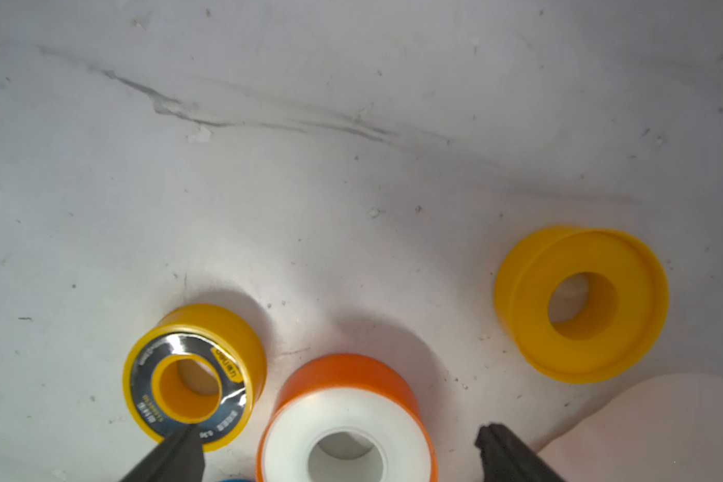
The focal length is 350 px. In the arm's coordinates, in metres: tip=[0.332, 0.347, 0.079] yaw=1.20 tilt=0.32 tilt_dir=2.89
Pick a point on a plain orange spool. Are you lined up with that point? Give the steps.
Plain orange spool: pixel (342, 369)
Spot straight below the gripper: (341, 364)
Offset right in the image: about 0.001 m
Offset up in the image: about -0.004 m
Image right, in the arm's axes = (cos(yaw), sin(yaw)) = (cos(1.20), sin(1.20)) = (0.362, 0.932)
Image up, in the arm's axes = (-sin(yaw), cos(yaw)) = (-0.932, 0.362)
Move = offset right * image right + offset up * image up = 0.001 * (0.362, 0.932) + (-0.004) * (-0.932, 0.362) = (0.004, -0.001) m
Target = tip + move = (0.332, 0.347) + (0.004, -0.001) = (0.336, 0.346) m
Distance to move = sqrt(0.004^2 + (-0.001)^2) = 0.004 m
Lined up (within 0.02 m)? 0.004 < 0.02, so yes
